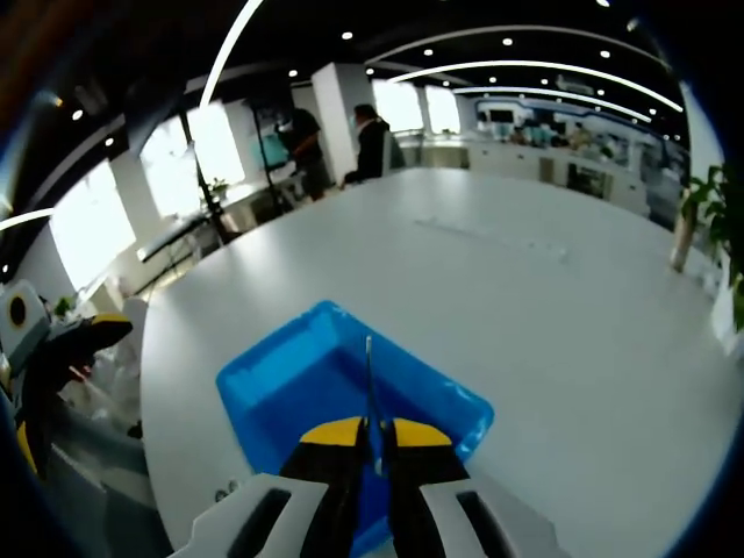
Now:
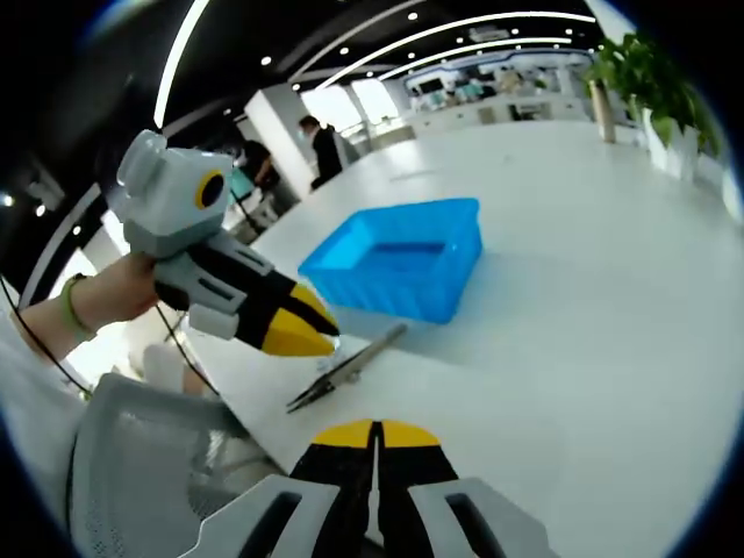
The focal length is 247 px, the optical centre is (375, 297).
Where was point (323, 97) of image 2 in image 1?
[392, 90]
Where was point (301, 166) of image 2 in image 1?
[347, 151]
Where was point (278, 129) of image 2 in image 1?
[337, 107]
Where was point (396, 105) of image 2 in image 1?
[461, 122]
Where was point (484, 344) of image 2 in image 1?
out of view
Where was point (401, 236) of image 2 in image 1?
[371, 363]
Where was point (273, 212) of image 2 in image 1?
[302, 188]
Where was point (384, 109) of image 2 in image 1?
[447, 122]
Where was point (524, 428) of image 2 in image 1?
out of view
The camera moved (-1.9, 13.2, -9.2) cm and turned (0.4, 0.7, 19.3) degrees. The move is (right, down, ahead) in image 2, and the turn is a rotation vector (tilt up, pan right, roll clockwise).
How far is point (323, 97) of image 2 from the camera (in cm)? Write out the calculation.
Match in image 1: (392, 90)
Lens distortion: too large to triangulate
Depth by eye ≈ 355.6 cm
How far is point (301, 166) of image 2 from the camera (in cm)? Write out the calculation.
Match in image 1: (347, 151)
Lens distortion: too large to triangulate
Depth by eye ≈ 337.4 cm
